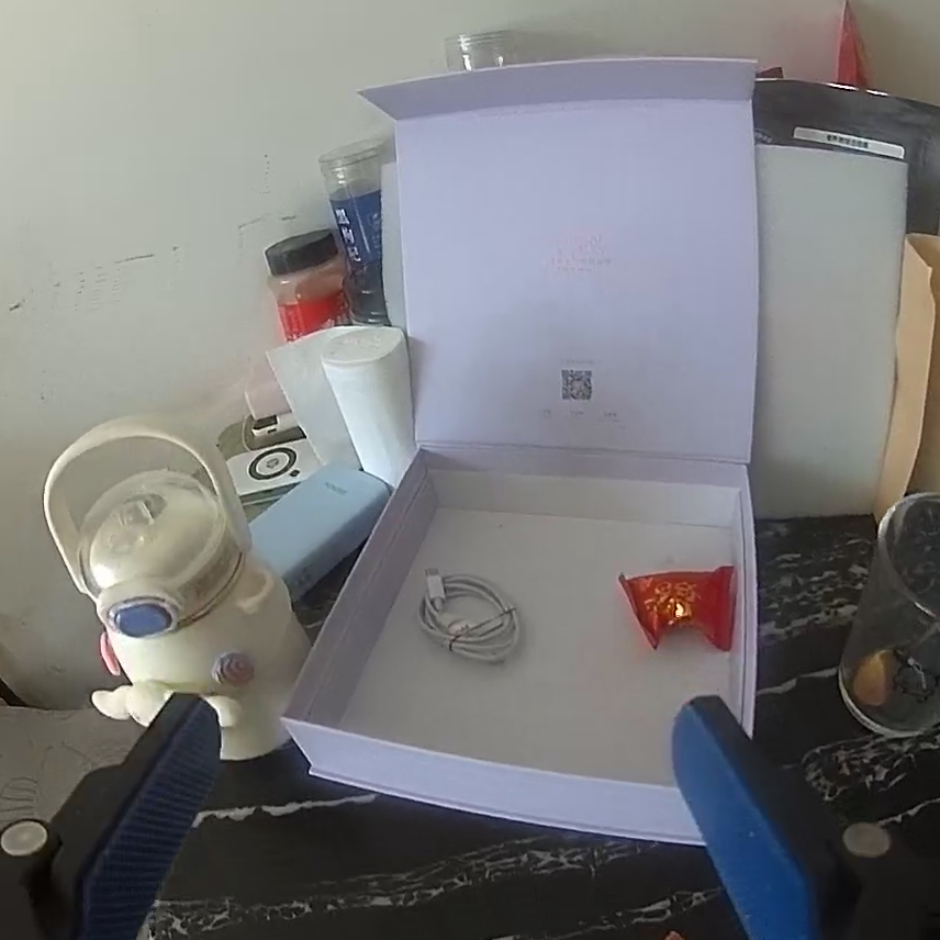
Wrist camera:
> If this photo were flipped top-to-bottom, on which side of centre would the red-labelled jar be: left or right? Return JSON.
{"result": "left"}
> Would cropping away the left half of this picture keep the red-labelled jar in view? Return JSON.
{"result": "no"}
